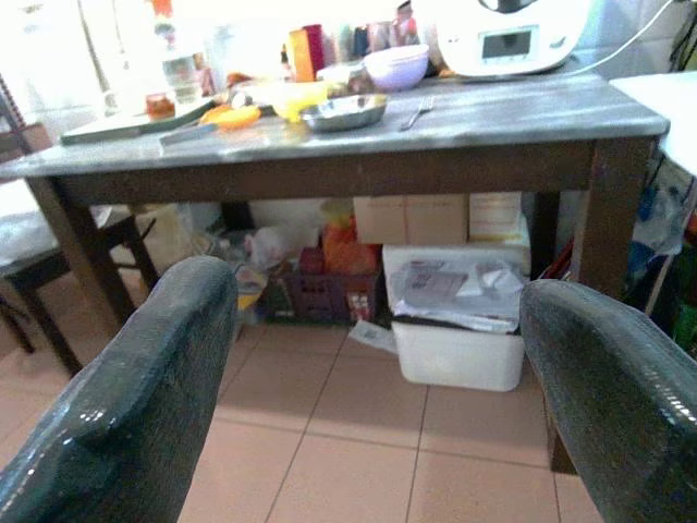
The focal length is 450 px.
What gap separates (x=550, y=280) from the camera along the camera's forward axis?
99 millimetres

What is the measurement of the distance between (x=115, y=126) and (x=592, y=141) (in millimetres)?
944

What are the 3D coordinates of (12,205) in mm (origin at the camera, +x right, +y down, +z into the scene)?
(-907, -139, 1176)

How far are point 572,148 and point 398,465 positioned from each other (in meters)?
0.75

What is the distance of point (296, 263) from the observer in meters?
1.42

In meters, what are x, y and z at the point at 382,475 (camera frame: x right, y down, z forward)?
(0.067, 0.477, 0.964)

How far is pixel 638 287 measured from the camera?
39.79 inches

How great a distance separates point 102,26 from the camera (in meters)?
1.35

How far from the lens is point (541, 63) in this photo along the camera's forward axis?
2.831 feet

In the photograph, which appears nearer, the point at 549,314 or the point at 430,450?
the point at 549,314

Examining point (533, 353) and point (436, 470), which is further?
point (436, 470)

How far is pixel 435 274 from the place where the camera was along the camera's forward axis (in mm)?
1139

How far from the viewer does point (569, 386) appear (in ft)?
0.27

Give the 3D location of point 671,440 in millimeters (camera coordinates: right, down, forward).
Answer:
(43, 24, 59)

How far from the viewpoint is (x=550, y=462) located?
3.000 ft

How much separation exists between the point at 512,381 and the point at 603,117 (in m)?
0.71

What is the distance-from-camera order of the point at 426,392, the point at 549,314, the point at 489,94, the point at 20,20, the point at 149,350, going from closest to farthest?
1. the point at 149,350
2. the point at 549,314
3. the point at 489,94
4. the point at 426,392
5. the point at 20,20

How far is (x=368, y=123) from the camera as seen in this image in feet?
2.33

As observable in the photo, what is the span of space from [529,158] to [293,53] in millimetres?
636

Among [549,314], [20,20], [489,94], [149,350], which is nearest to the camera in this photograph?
[149,350]

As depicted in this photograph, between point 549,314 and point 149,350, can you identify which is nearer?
point 149,350

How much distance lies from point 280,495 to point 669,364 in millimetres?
1045

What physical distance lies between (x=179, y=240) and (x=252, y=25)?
0.72 metres
